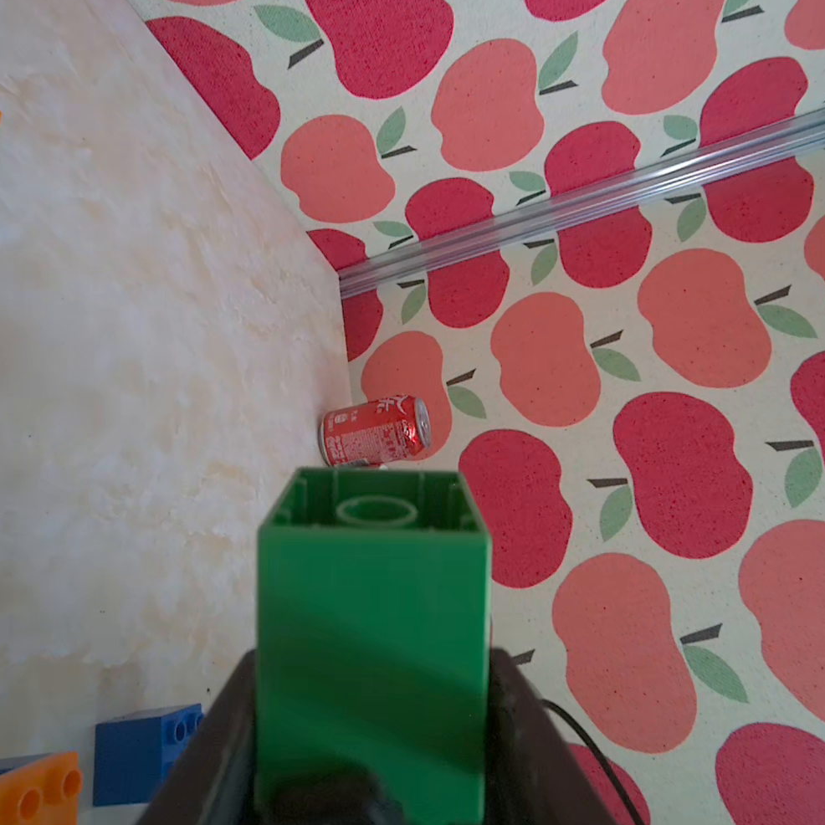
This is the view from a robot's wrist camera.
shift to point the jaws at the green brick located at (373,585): 1 mm left, 27 mm up.
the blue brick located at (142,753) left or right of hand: Left.
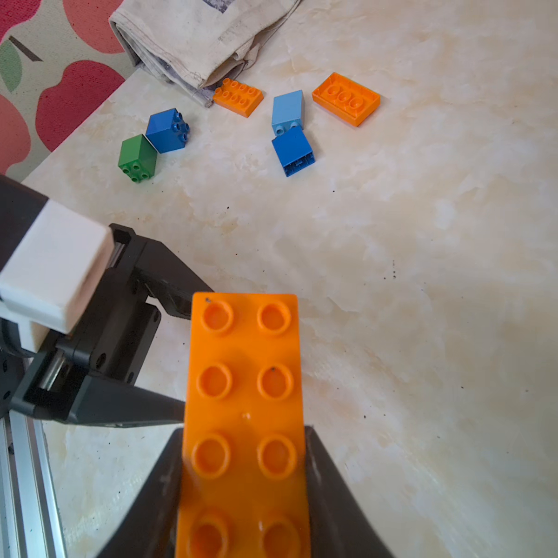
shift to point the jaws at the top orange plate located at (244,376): 1 mm right, 25 mm up.
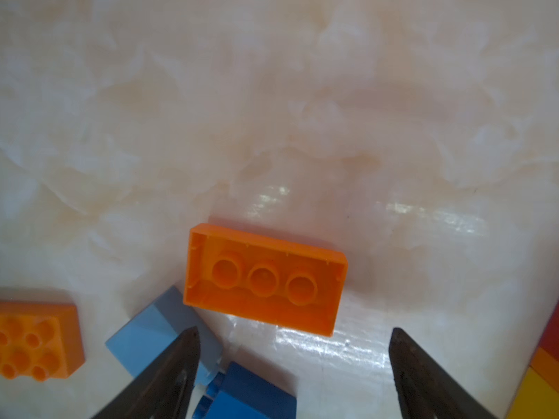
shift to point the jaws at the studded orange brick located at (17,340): 135 mm left, 19 mm down.
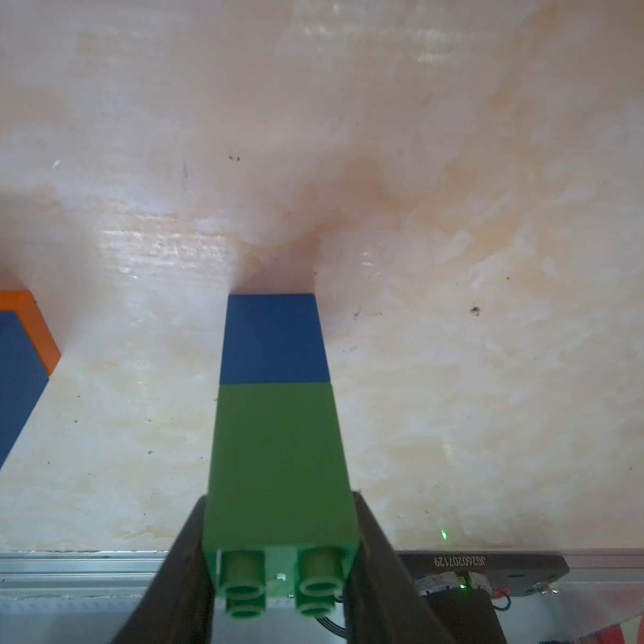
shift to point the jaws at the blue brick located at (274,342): 1 mm left, 31 mm up.
